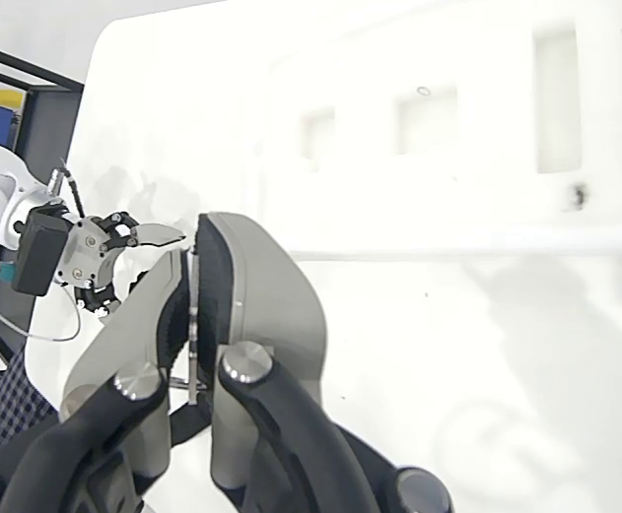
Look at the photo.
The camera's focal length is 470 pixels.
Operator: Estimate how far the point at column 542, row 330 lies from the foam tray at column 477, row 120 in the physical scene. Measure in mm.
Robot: 152mm
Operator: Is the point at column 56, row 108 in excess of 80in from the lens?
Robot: no
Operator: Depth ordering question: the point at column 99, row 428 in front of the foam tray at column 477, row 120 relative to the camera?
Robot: yes
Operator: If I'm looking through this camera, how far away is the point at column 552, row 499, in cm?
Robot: 34.1cm
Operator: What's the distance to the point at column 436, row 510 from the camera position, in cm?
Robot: 7.4cm
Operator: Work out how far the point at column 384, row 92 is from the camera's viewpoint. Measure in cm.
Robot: 39.5cm
